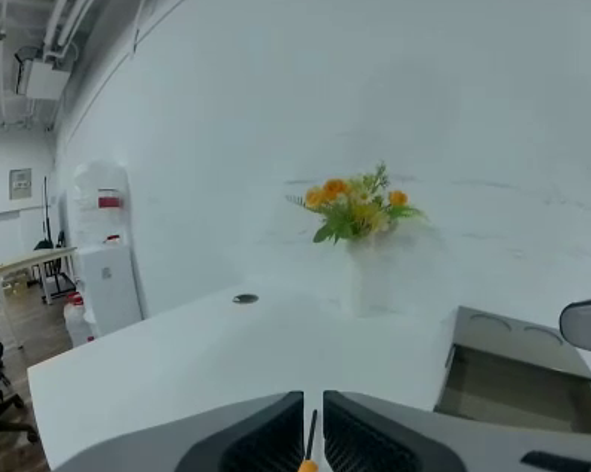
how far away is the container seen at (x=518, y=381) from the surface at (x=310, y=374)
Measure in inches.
12.8
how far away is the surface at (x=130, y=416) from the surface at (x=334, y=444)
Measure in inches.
10.7
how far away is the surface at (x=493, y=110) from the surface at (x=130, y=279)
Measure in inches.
66.3
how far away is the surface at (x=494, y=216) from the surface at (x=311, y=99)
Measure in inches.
20.0
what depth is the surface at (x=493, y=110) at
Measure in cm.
34.8
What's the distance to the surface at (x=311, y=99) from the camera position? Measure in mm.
561
